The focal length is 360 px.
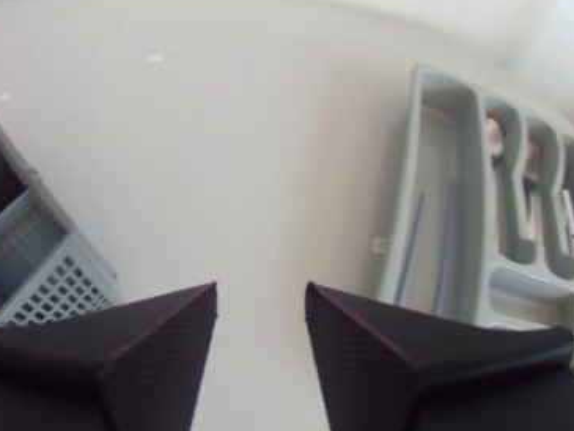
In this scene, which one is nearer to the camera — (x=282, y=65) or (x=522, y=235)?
(x=522, y=235)

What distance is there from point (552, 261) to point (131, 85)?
0.537 metres

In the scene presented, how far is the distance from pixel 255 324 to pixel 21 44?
611 mm

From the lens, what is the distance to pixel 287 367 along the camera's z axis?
9.79 inches

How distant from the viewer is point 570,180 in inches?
14.97

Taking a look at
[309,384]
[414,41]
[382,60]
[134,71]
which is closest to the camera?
[309,384]

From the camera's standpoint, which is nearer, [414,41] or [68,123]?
[68,123]

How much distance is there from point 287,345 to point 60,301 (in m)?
0.163

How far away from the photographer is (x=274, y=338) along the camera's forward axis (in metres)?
0.260

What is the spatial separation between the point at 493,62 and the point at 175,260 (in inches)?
25.04

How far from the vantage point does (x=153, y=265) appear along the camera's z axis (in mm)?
279

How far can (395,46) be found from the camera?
1.684ft

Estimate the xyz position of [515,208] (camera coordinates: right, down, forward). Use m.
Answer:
(0.247, -0.005, 0.330)

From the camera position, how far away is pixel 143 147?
345 mm

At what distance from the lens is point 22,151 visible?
0.325 meters

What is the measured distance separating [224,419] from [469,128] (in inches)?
15.05

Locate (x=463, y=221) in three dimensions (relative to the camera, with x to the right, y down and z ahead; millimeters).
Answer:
(173, 7, 322)

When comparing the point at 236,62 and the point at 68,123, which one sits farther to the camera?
the point at 236,62

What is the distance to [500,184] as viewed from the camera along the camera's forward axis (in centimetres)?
36.5

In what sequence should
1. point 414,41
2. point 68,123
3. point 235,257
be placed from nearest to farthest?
point 235,257 → point 68,123 → point 414,41

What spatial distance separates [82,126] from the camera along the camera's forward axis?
354mm

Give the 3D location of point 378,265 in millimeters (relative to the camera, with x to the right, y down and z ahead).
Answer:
(79, 43, 303)

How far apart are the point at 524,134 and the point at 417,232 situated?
0.196m
